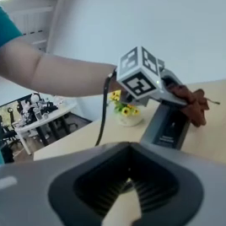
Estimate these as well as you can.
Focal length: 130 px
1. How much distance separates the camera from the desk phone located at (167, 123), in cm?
about 32.5 centimeters
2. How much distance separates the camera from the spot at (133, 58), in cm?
about 22.4 centimeters
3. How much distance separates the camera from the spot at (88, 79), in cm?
about 30.0 centimeters
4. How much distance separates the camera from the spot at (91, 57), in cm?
about 168.1 centimeters
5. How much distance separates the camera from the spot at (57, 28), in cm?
about 233.9 centimeters
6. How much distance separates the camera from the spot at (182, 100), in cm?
about 28.8 centimeters
